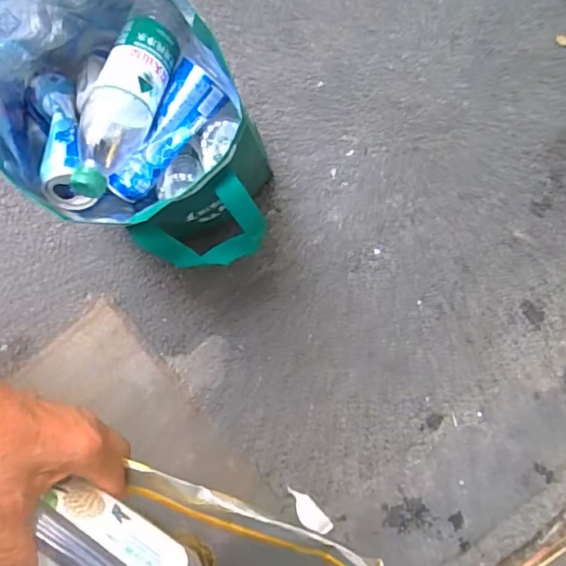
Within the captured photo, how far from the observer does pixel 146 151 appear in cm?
59.5

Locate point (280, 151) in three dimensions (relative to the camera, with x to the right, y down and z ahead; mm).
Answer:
(-4, -200, 834)

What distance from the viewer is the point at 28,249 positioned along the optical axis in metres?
0.832

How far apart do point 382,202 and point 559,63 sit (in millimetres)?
351

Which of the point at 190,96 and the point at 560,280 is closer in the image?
the point at 190,96

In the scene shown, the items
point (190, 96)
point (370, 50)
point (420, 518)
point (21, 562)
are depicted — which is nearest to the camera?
point (21, 562)

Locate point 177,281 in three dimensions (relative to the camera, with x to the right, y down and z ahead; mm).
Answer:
(-156, -2, 816)

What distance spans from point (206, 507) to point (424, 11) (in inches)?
31.44

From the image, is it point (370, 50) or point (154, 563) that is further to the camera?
point (370, 50)

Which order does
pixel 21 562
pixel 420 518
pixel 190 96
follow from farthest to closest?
pixel 420 518
pixel 190 96
pixel 21 562

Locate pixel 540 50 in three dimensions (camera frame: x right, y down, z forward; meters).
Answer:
(0.396, -0.358, 0.845)

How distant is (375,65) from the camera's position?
847mm

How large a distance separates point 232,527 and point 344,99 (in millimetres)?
640

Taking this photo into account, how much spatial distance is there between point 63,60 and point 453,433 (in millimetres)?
712

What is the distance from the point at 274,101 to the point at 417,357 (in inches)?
17.47

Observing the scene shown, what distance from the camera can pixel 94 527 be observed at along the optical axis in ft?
1.182

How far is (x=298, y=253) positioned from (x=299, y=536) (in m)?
0.462

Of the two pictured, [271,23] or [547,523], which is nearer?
[547,523]

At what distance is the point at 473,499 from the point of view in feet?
2.547

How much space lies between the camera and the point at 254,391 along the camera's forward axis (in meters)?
0.794

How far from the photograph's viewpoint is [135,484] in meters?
0.419

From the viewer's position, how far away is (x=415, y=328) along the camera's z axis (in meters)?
0.803

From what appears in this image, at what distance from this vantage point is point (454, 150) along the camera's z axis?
0.819 metres
